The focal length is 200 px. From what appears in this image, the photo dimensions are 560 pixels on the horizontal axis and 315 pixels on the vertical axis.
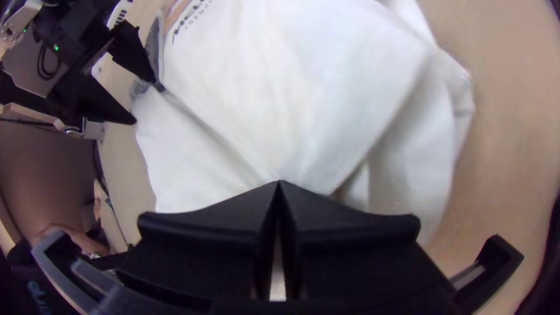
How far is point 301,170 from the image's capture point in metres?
0.11

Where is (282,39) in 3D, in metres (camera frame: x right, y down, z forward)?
(0.001, -0.065, 0.127)

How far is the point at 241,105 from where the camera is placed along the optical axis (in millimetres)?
134

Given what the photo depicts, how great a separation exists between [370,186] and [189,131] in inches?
5.40

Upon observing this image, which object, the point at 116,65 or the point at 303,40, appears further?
the point at 116,65

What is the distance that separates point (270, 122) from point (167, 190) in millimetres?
120

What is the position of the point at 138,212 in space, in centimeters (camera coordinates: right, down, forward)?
(-21.3, 11.8, 22.8)

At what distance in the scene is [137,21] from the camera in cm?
27.5

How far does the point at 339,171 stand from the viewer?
0.10 metres

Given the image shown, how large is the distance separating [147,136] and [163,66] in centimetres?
7.9

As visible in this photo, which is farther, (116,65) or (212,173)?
(116,65)

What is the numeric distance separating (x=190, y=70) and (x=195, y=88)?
0.068 feet

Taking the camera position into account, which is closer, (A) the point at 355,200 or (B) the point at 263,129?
(A) the point at 355,200

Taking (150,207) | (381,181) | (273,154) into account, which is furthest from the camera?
(150,207)

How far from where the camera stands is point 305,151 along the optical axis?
0.357 ft

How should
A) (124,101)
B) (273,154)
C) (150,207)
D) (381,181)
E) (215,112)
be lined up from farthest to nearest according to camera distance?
(124,101)
(150,207)
(215,112)
(273,154)
(381,181)

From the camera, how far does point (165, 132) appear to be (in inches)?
6.47

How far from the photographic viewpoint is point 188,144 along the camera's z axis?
15.1cm

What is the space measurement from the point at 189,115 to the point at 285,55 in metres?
0.09

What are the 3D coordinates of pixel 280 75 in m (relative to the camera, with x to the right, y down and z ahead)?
(0.000, -0.037, 0.123)

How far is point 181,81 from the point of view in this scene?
0.532 ft

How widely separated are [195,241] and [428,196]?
11.8 centimetres

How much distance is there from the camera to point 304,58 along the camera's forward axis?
0.12m
